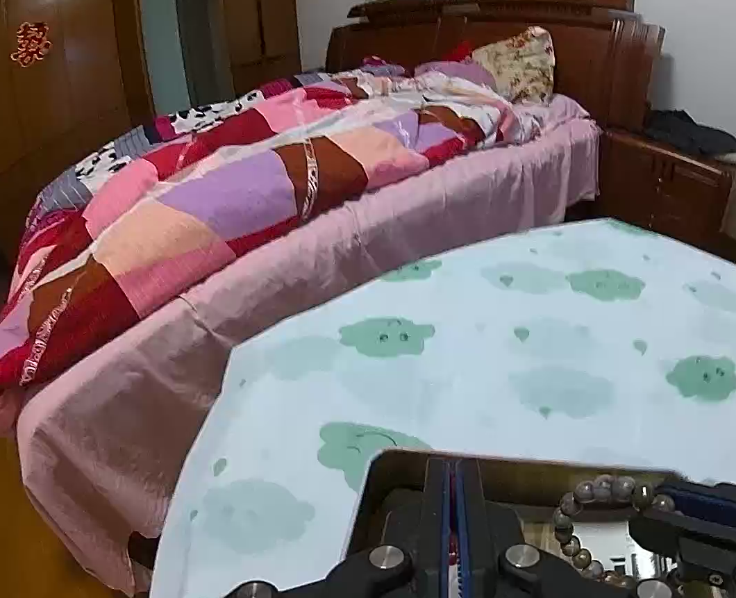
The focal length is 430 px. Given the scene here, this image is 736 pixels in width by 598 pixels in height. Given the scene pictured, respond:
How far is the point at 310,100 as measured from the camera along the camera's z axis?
120.1 cm

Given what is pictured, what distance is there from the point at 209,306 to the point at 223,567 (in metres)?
0.570

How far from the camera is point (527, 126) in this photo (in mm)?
1224

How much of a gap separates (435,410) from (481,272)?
150mm

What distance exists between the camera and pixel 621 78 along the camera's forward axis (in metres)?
1.283

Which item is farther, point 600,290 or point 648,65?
point 648,65

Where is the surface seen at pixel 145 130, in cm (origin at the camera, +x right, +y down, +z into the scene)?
(-103.3, -78.2, 165.1)

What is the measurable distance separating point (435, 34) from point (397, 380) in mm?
2171

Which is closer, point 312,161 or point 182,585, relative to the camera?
point 182,585

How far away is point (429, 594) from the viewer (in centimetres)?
6.5

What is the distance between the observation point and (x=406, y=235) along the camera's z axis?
92.7 centimetres

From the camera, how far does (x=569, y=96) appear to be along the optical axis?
147.9 centimetres

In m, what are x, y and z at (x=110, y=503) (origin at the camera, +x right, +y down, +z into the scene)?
(-0.488, 0.336, 0.606)

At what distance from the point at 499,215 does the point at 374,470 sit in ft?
3.400

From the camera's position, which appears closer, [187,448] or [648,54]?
[187,448]

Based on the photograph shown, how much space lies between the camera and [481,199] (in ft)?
3.437

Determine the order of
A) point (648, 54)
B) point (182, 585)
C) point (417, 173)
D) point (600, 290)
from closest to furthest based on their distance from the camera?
point (182, 585) → point (600, 290) → point (417, 173) → point (648, 54)

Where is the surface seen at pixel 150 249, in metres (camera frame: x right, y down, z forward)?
(-0.384, -0.097, 0.680)

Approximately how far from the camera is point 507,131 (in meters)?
1.184

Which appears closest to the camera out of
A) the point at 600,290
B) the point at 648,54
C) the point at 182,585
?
the point at 182,585

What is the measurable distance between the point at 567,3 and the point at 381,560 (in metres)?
2.038

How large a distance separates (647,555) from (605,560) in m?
0.022

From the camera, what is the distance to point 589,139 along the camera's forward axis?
1.333 metres
